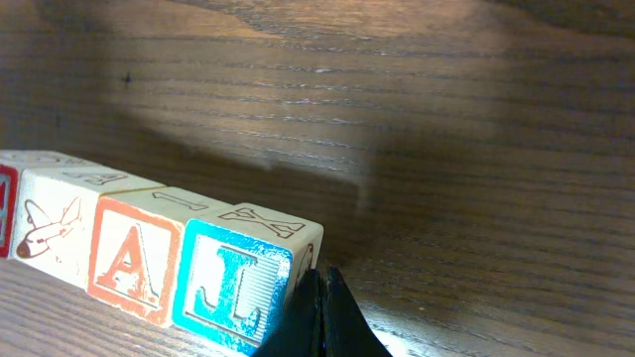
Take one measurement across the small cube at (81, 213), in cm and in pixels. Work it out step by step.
Actual size ≈ 3.7 cm
Endpoints: (60, 277), (97, 166)
Apparent size = √((97 − 60)² + (277 − 166)²) = 117 px
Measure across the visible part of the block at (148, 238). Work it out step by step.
Actual size ≈ 3.6 cm
Endpoints: (118, 307), (171, 187)
Apparent size = √((171 − 118)² + (307 − 187)²) = 131 px
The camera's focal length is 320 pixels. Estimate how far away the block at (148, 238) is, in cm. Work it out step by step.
Distance from the camera = focal length × actual size / apparent size = 320 × 3.6 / 131 = 8.8 cm
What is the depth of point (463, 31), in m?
0.091
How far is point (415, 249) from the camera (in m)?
0.097
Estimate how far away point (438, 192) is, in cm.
9.5
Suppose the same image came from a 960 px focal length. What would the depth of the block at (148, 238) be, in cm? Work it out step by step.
Distance from the camera = focal length × actual size / apparent size = 960 × 3.6 / 131 = 26.4 cm
